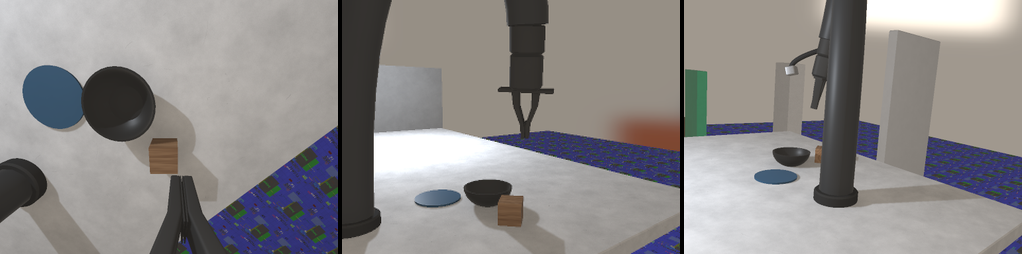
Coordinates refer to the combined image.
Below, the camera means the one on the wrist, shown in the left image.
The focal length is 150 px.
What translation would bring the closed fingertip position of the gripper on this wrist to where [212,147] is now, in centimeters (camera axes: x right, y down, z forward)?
(6.4, -0.6, 15.1)

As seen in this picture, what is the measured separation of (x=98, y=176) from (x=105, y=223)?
0.350ft

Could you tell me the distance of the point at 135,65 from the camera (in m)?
0.224

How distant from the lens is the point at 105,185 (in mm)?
280

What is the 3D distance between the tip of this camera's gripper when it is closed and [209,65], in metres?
0.182

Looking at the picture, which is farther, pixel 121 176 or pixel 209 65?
pixel 121 176

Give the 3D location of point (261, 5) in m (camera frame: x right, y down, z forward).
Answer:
(0.122, -0.159, 0.199)

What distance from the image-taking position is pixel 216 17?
20.4 centimetres

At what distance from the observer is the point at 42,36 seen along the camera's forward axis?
0.218 m

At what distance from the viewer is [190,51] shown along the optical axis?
0.709ft

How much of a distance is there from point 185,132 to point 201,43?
13.3 centimetres

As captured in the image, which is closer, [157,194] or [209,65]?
[209,65]

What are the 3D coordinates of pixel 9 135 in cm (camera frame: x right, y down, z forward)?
(-27.4, 1.4, 26.0)

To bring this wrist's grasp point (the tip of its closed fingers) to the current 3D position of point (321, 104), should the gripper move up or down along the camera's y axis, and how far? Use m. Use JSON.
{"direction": "up", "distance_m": 0.073}

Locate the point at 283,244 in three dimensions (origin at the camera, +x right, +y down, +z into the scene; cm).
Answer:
(88.6, 91.2, 117.2)

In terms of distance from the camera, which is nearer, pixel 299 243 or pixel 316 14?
pixel 316 14

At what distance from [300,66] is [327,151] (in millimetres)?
1136

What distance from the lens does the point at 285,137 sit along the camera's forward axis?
24.4cm

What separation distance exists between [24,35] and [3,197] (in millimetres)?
237

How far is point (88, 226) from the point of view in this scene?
30.7 centimetres

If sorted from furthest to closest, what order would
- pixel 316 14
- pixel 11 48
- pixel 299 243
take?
pixel 299 243 → pixel 11 48 → pixel 316 14

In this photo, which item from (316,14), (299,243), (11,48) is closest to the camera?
(316,14)

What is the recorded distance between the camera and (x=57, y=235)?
1.039 feet

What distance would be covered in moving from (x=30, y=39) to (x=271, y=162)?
1.379 ft

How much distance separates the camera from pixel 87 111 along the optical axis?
21.2 cm

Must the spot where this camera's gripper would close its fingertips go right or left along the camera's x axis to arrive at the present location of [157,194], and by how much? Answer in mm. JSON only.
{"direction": "left", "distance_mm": 29}

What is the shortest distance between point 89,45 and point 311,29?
0.307 metres
